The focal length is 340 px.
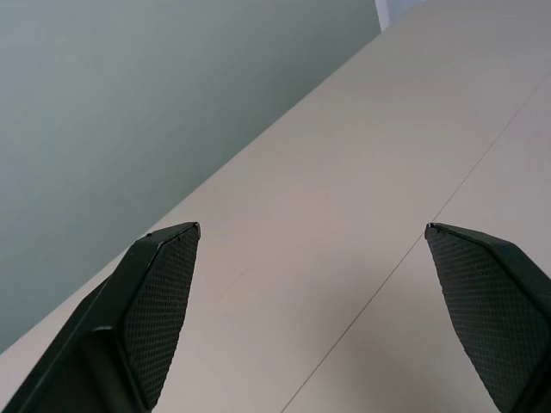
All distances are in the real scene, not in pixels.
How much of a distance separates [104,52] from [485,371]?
0.692m

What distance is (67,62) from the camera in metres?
0.566

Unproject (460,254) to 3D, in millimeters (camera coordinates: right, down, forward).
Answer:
(46, 12, 85)

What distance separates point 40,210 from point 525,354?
0.765 meters

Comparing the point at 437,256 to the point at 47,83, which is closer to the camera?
the point at 437,256

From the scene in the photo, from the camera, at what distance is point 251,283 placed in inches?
15.68

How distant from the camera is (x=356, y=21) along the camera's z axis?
0.858 meters

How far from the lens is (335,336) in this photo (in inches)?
12.27

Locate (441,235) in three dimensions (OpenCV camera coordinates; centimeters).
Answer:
(4.6, 0.8, 9.5)

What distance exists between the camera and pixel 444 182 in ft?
1.239

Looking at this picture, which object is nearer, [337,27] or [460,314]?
[460,314]

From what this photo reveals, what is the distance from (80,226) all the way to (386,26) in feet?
2.919

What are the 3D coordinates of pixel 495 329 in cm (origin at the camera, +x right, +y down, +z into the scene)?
(4.6, 2.6, 7.1)

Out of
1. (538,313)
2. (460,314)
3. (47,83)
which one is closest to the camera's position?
(538,313)

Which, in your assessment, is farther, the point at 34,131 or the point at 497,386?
the point at 34,131

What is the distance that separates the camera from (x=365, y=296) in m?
0.326

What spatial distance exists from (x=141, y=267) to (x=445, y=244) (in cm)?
7.8

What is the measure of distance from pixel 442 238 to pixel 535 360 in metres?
0.039

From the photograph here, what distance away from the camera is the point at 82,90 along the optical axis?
594 millimetres

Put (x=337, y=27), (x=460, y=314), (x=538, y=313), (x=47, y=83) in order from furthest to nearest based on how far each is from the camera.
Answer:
(x=337, y=27) > (x=47, y=83) > (x=460, y=314) > (x=538, y=313)

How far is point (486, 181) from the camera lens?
354 mm

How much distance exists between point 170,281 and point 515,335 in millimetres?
72

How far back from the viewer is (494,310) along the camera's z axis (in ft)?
0.234
